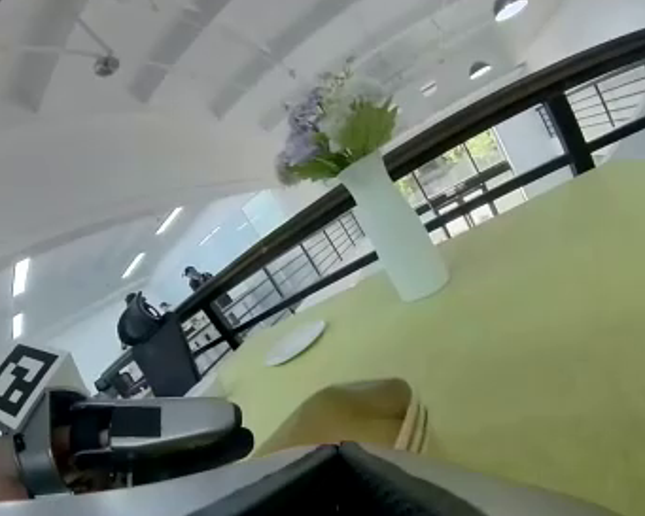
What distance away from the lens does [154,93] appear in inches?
128.01

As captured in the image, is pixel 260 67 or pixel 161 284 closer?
pixel 260 67

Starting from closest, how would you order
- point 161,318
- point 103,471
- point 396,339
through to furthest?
point 103,471, point 396,339, point 161,318

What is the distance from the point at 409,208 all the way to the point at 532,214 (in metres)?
0.27

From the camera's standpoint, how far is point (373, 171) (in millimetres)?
421

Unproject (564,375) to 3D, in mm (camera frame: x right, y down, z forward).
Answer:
(181, 82, 159)

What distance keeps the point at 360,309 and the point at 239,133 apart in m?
5.12

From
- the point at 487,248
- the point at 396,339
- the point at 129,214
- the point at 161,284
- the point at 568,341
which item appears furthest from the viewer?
the point at 161,284

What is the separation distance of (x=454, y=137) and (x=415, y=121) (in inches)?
230.58

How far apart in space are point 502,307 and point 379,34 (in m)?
5.56

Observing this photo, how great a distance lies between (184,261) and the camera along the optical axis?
5.10m

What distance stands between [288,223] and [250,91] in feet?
14.57

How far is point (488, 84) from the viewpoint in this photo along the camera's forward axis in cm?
484.4

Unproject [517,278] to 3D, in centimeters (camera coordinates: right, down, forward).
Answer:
(24.9, 2.1, 31.9)

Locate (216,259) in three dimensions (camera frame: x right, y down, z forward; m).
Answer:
(-2.003, 0.009, 5.279)

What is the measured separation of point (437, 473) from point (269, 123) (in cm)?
569.1

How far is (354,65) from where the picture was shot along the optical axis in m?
0.36

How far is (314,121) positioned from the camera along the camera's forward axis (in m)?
0.39

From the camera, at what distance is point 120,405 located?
0.14 m

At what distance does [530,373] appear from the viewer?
182 millimetres

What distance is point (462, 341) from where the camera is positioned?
10.92 inches

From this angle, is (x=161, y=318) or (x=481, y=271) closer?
(x=481, y=271)

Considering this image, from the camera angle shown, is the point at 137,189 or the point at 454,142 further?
the point at 137,189
